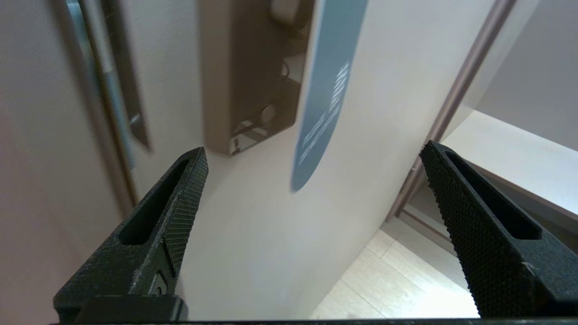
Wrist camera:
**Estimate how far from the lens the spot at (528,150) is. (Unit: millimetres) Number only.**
1080

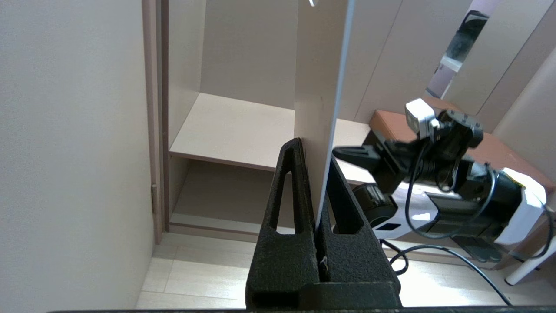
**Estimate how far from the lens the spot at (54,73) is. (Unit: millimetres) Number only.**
357

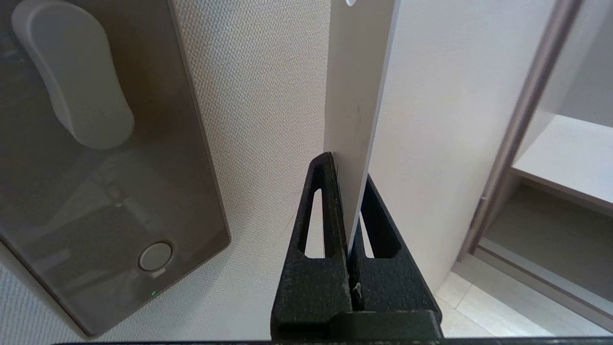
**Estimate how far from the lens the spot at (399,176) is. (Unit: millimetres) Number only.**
387

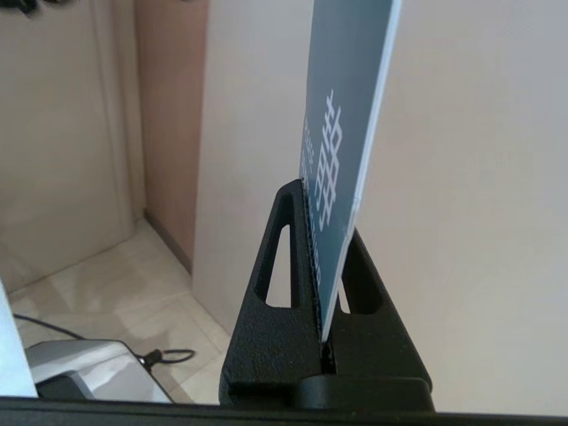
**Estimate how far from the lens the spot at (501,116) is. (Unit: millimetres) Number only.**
310

